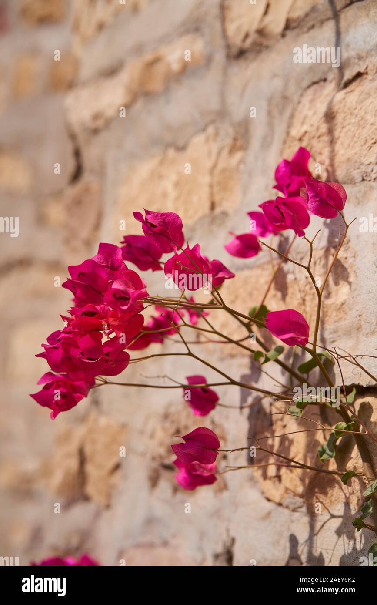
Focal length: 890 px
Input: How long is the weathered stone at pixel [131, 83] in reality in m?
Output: 0.165 m
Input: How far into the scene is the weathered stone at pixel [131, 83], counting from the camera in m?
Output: 0.936 m
